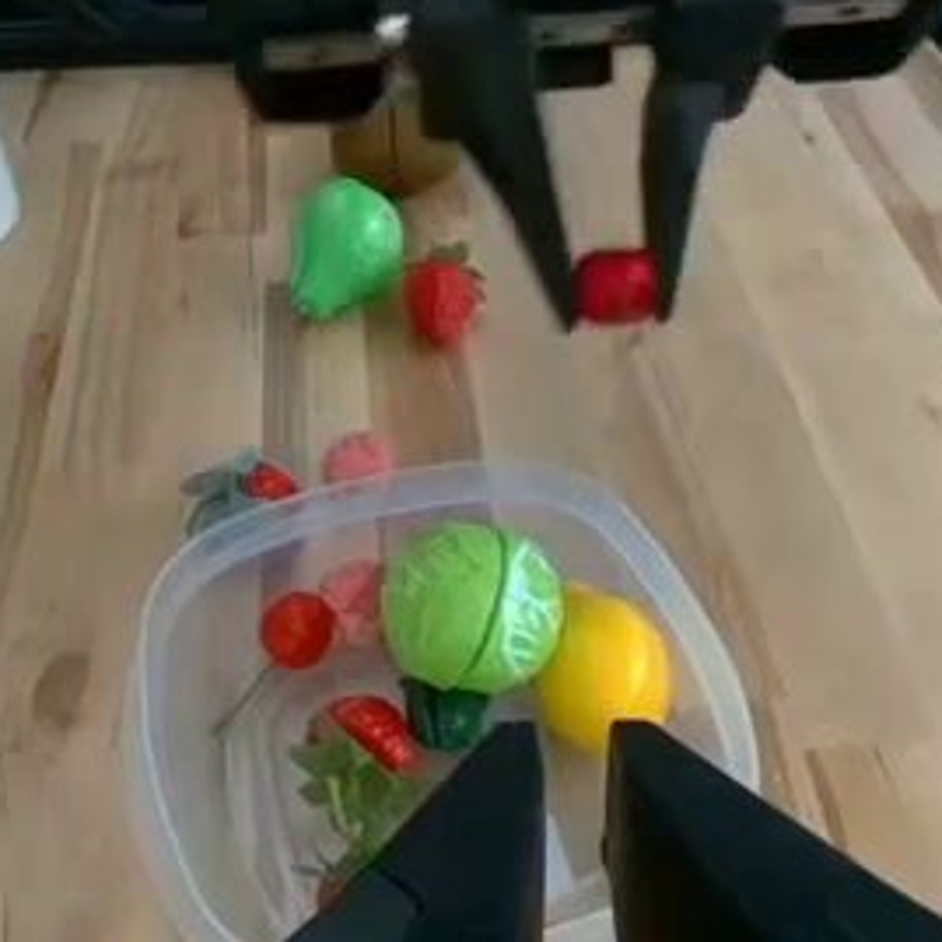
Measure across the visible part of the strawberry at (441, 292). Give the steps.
True size ≈ 3.7 cm
Edge pixels: (424, 259), (462, 334)
Size in pixels = √((462 − 424)² + (334 − 259)²) = 84 px
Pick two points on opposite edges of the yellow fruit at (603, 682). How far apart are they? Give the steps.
True size ≈ 4.6 cm
Edge pixels: (583, 746), (629, 606)
Size in pixels = √((629 − 583)² + (746 − 606)²) = 147 px
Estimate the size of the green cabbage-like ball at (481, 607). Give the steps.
True size ≈ 5.4 cm
Edge pixels: (383, 607), (562, 607)
Size in pixels = 562 − 383 = 179 px
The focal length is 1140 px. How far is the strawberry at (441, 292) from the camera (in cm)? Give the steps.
Depth = focal length × true size ÷ size in pixels = 1140 × 3.7 ÷ 84 = 50.2 cm
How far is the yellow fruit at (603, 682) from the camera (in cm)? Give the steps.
Depth = focal length × true size ÷ size in pixels = 1140 × 4.6 ÷ 147 = 35.7 cm
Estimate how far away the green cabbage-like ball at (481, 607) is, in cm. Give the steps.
Depth = focal length × true size ÷ size in pixels = 1140 × 5.4 ÷ 179 = 34.4 cm
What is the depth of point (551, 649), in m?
0.347
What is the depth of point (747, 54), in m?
0.291
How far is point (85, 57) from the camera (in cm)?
69.9
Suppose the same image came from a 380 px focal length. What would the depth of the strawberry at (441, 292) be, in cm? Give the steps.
Depth = focal length × true size ÷ size in pixels = 380 × 3.7 ÷ 84 = 16.7 cm
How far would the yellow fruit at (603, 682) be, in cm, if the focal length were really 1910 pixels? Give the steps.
Depth = focal length × true size ÷ size in pixels = 1910 × 4.6 ÷ 147 = 59.8 cm
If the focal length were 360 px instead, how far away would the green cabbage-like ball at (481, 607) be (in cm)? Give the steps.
Depth = focal length × true size ÷ size in pixels = 360 × 5.4 ÷ 179 = 10.9 cm
